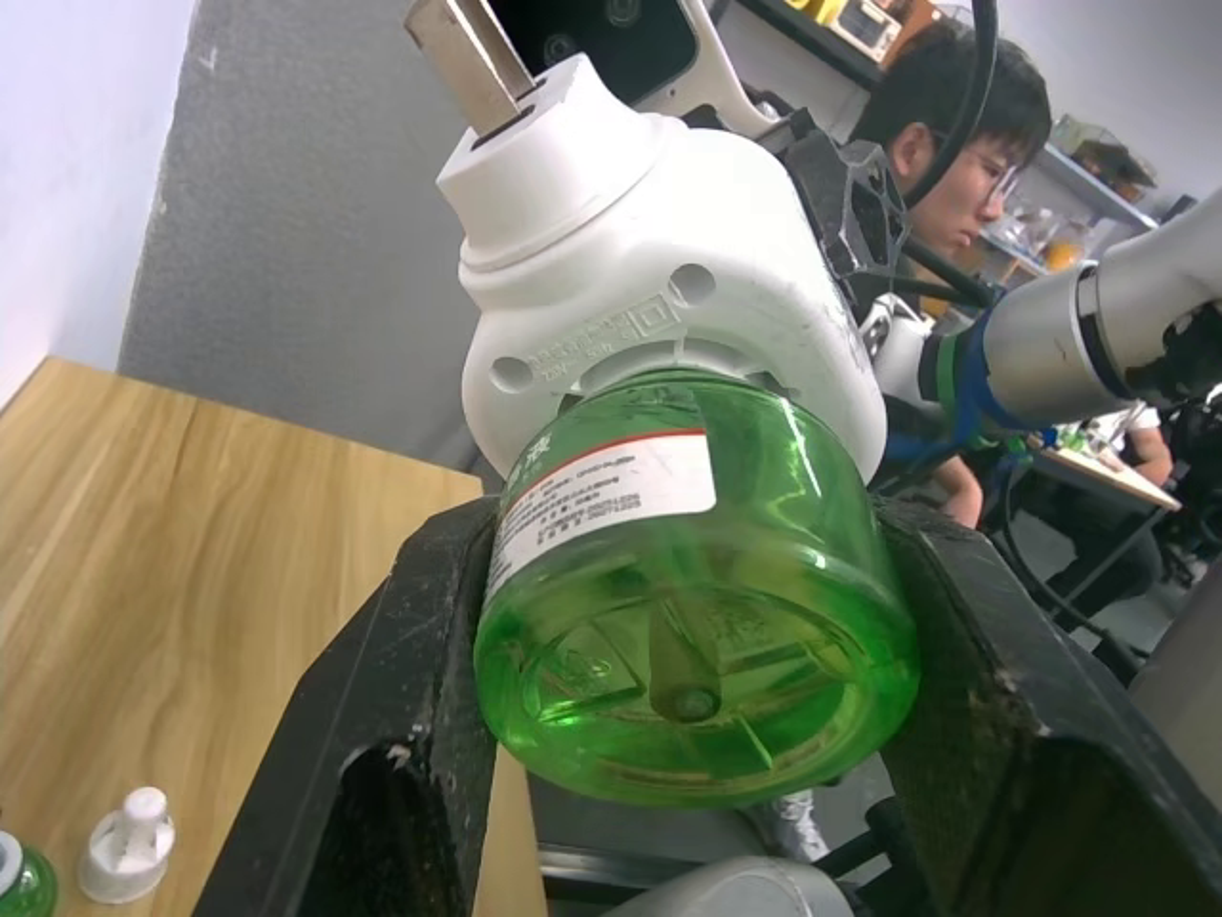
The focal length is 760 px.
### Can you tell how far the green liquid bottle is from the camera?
64 millimetres.

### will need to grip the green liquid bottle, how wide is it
40 millimetres.

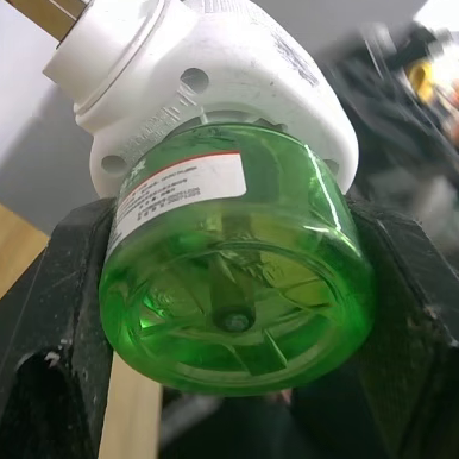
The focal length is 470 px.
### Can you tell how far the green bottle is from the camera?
66 millimetres.

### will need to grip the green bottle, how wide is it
38 millimetres.

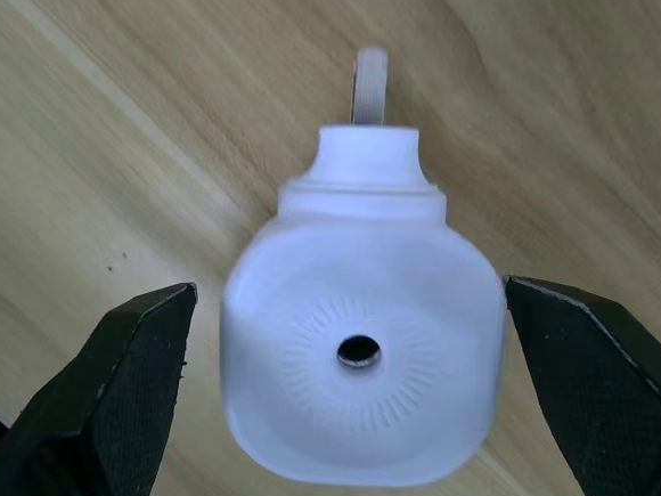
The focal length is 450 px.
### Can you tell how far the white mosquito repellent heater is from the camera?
88 millimetres.

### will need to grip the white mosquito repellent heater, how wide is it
50 millimetres.

